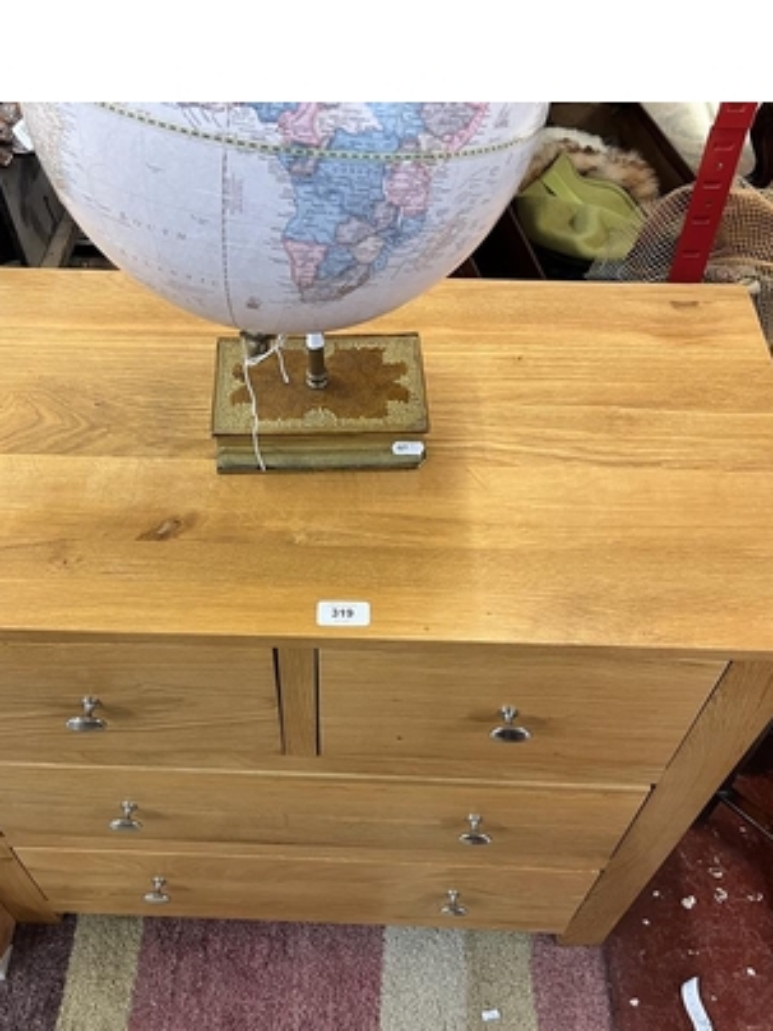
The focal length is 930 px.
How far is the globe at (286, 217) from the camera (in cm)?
57.8
